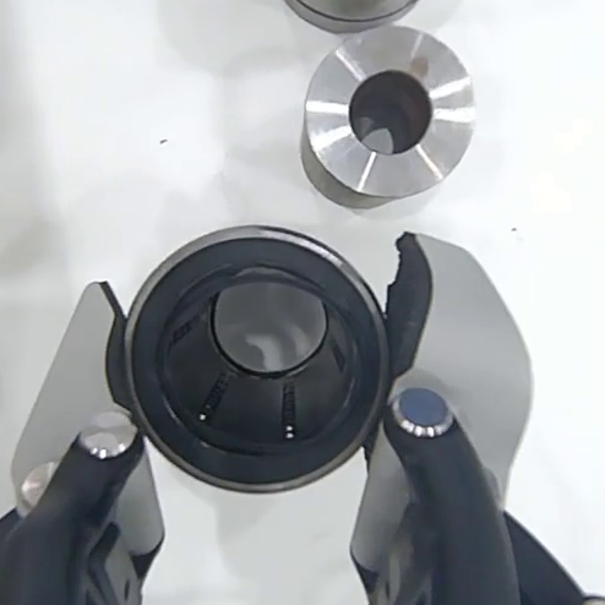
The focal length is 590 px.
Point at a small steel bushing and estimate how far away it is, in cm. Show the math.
Pixel: (387, 119)
Opposite edges: (304, 127), (473, 99)
Apparent size = √((473 - 304)² + (127 - 99)²) = 171 px
True size ≈ 3.8 cm
Distance = focal length · true size / apparent size = 590 · 3.8 / 171 = 13.1 cm
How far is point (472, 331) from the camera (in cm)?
9.5
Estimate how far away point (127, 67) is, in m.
0.180
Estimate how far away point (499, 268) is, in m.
0.180
